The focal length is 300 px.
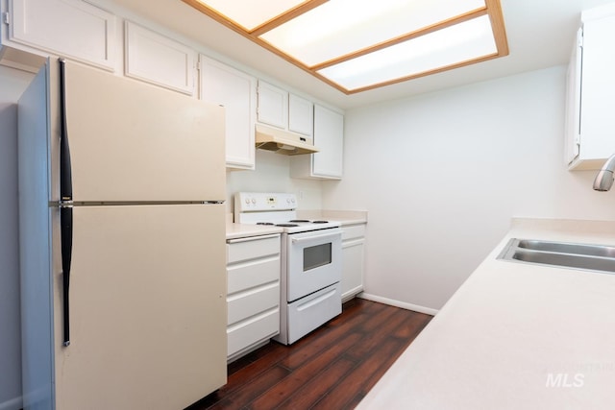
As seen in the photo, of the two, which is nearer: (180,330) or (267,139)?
(180,330)

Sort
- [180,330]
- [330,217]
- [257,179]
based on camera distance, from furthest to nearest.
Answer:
1. [330,217]
2. [257,179]
3. [180,330]

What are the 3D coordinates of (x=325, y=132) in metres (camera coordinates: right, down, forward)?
(0.19, -0.76, 3.13)

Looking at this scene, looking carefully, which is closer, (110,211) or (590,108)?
(110,211)

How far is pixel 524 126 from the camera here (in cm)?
239

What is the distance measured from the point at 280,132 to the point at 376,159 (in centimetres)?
113

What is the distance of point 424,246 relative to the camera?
285cm

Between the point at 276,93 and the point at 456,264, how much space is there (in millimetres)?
2209

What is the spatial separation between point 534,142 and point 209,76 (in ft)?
8.27

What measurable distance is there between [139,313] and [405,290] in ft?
7.96

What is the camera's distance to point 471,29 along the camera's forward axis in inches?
68.9

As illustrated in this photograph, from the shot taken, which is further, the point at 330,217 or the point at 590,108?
the point at 330,217

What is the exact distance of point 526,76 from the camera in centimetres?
237

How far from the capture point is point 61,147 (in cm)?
107

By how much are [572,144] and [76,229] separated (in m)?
2.62

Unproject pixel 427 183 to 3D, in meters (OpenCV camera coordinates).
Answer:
(1.14, -0.20, 2.84)

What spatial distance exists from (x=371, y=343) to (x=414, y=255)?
1011 mm

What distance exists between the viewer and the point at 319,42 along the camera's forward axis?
6.36ft

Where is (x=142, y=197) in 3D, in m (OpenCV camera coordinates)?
(-0.72, -0.03, 1.29)

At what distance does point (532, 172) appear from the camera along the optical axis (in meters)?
2.36

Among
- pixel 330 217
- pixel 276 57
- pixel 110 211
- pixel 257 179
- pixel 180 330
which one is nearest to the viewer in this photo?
pixel 110 211

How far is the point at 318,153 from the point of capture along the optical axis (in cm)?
305

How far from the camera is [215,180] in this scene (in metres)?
1.56
